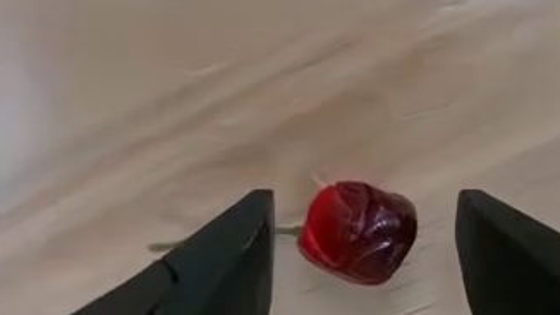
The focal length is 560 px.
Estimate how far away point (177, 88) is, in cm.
10.8
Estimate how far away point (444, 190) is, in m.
0.12
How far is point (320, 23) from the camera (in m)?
0.11
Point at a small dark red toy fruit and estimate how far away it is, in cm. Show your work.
Position in the image: (358, 236)
Opposite edges: (308, 215), (409, 250)
Span in pixels = √((409 - 308)² + (250 - 215)²) = 107 px
Actual span ≈ 2.1 cm
Distance = focal length × actual span / span in pixels = 560 × 2.1 / 107 = 11.0 cm
